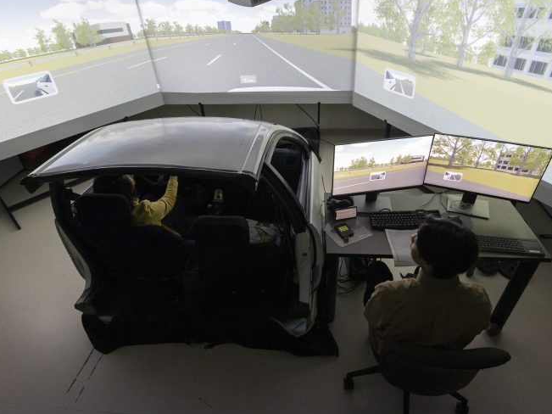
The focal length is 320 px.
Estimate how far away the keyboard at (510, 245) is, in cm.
170.1
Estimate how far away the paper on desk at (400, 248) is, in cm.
172.0
